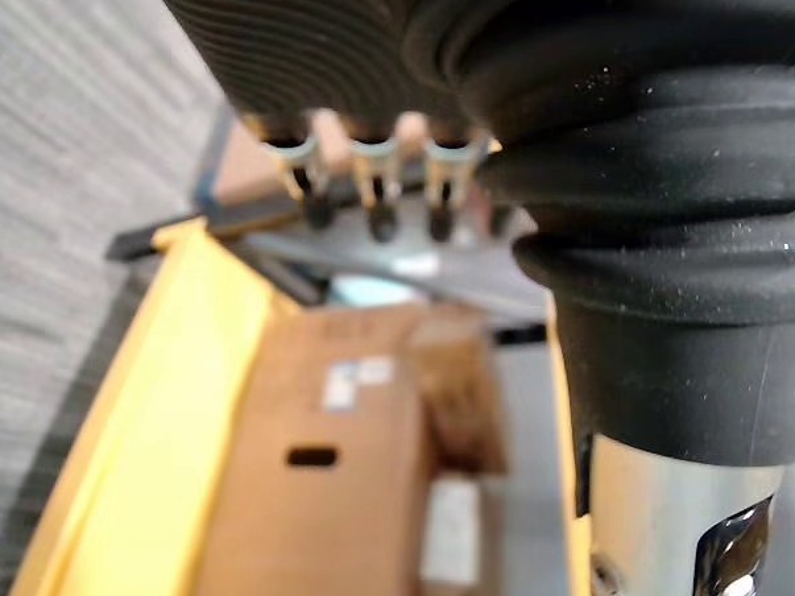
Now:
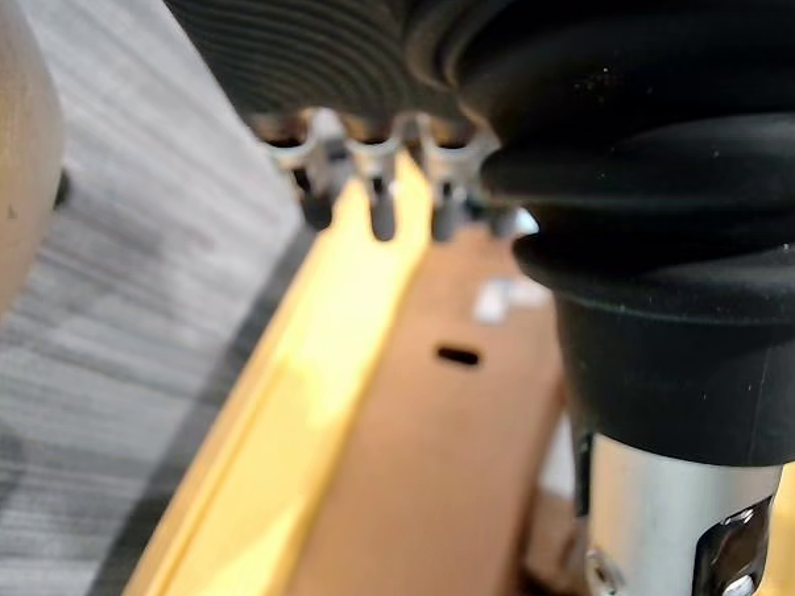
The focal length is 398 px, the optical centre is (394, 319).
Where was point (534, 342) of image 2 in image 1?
[383, 425]
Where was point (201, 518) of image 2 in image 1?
out of view
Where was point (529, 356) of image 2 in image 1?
[380, 442]
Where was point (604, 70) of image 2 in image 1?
on the gripper
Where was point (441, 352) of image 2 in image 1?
[291, 455]
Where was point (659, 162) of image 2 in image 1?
on the gripper
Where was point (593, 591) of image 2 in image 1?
on the gripper
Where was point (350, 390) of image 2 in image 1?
[187, 530]
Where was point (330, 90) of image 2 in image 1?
on the gripper
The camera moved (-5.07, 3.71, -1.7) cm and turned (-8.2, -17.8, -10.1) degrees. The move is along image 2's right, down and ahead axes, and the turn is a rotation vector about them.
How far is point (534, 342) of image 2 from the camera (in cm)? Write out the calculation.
Match in image 1: (383, 425)
Lens distortion: small
Corrected for the turn = (383, 425) rotated by (8.2, 17.8, 10.1) degrees = (494, 376)
Parallax in x = 494 - 534 = -40 px
Pixels from centre = 494 - 394 = 100 px
Depth = (focal length * move right - pixels from centre * move ahead) / parallax = (398 * (-5.07) - 100 * (-1.7)) / (-40) = (-2017.86 - (-170)) / (-40) = -1847.86 / (-40) = 46.2 cm
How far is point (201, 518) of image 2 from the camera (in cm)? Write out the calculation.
Match in image 1: out of view, so can't triangulate
Depth ≈ 43.6 cm
